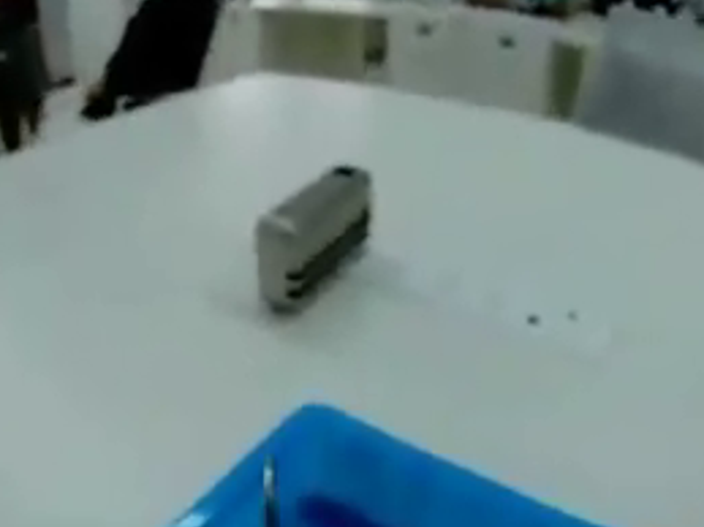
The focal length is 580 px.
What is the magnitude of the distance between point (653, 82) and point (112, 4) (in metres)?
3.229

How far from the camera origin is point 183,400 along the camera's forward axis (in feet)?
1.015

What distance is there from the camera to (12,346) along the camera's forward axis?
0.335 meters

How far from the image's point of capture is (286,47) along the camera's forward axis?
3.058 m

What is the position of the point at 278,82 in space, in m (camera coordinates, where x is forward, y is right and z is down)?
(1.001, -0.127, -0.328)

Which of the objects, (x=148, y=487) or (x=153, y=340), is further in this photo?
(x=153, y=340)

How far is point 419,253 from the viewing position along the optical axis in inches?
18.49

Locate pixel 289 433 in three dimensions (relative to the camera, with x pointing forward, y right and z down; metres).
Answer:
(0.226, -0.024, 0.069)

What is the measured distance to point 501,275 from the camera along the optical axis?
447 millimetres

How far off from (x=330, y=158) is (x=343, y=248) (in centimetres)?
25.6

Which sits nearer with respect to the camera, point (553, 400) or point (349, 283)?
point (553, 400)

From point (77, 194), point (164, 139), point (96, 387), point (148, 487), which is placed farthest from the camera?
point (164, 139)

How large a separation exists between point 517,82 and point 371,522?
93.30 inches

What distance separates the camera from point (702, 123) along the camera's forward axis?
117.2 cm

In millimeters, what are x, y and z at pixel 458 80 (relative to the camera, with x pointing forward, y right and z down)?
(2442, 486, -807)

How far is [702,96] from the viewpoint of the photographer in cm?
116.0

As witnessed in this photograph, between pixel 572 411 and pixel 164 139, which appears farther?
pixel 164 139

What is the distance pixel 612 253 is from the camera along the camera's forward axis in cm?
49.0

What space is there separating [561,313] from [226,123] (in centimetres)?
54.4

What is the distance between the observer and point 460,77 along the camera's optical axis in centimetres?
242.4

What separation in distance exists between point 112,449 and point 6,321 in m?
0.158

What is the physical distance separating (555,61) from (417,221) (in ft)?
6.988

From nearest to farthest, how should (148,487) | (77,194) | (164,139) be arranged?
1. (148,487)
2. (77,194)
3. (164,139)
